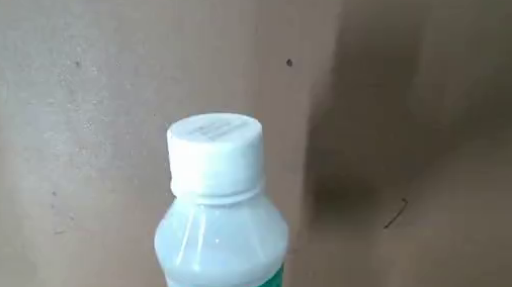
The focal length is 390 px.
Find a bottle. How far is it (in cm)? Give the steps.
Position in the image: (221, 235)
Opposite edges: (157, 255), (282, 263)
Span in pixels = √((282 − 157)² + (263 − 255)²) = 125 px
Actual span ≈ 3.8 cm
Distance = focal length × actual span ÷ span in pixels = 390 × 3.8 ÷ 125 = 11.9 cm
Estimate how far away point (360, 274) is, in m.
0.226
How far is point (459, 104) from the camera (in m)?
0.176
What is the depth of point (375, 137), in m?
0.188
